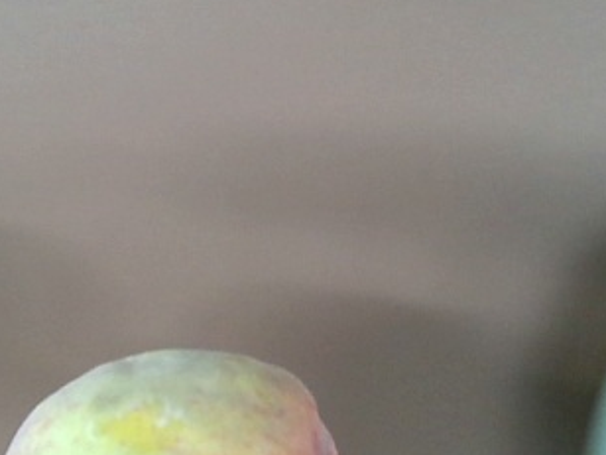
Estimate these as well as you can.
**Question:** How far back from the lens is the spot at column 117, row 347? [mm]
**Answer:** about 286 mm

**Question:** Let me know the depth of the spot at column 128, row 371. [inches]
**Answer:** about 5.6 in

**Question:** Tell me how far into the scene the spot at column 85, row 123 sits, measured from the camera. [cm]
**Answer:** about 26.5 cm

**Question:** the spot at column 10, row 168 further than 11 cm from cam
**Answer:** yes

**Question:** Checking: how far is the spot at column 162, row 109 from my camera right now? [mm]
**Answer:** about 264 mm

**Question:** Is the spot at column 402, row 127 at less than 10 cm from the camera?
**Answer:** no

